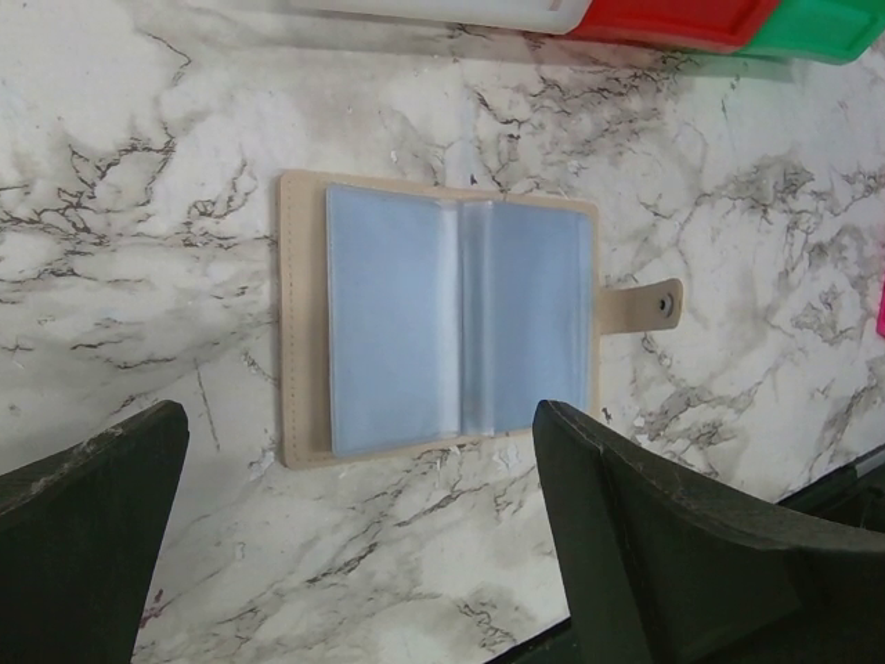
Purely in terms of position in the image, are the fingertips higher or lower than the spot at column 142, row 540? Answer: In the image, the fingertips appear higher than the spot at column 142, row 540.
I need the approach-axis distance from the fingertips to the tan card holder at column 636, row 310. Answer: Looks like 10.5 cm.
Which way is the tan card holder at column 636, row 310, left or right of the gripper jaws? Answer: My answer: right.
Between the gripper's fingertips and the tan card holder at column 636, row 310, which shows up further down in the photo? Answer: In the photo, the gripper's fingertips appear further down.
